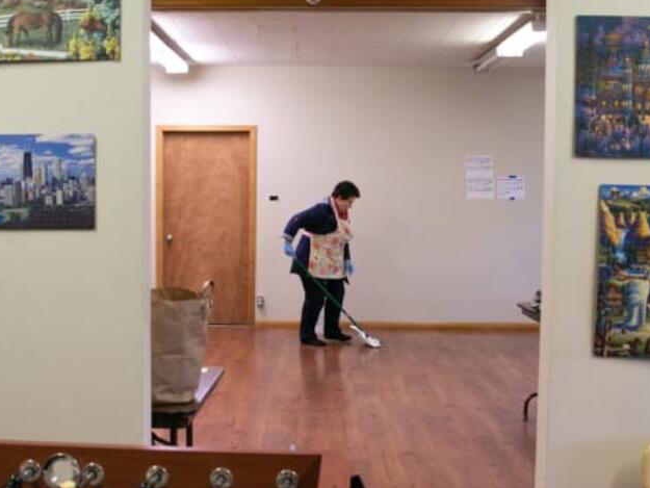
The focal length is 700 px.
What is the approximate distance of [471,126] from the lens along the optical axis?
731 cm

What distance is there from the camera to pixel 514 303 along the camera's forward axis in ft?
24.6

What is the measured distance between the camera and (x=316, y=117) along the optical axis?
7.23m

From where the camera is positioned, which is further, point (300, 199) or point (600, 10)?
point (300, 199)

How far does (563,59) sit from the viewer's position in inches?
86.2

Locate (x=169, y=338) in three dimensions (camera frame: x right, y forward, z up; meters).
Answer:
(-0.59, 2.62, -0.36)

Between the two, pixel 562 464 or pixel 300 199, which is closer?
pixel 562 464

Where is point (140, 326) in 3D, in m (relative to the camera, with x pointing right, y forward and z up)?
(-0.58, 2.17, -0.26)

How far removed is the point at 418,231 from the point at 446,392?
2.43 metres

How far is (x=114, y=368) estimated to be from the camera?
2169 mm

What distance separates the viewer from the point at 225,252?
737 cm

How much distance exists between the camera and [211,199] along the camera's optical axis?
7.32 metres

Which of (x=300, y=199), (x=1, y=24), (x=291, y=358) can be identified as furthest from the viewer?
(x=300, y=199)

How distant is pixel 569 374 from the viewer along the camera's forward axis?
7.36 ft

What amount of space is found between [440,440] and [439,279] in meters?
3.29

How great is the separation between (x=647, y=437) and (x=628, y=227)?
2.17 ft

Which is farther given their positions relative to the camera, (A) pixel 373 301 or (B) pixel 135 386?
(A) pixel 373 301

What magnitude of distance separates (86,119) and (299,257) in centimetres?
461

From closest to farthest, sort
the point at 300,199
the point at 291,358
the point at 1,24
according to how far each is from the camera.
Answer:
the point at 1,24 < the point at 291,358 < the point at 300,199

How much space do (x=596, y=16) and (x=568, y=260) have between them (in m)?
0.75

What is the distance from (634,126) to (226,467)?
5.23 ft

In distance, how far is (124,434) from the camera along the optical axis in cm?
217

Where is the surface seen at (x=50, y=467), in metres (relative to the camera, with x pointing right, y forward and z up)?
(-0.58, 1.45, -0.47)
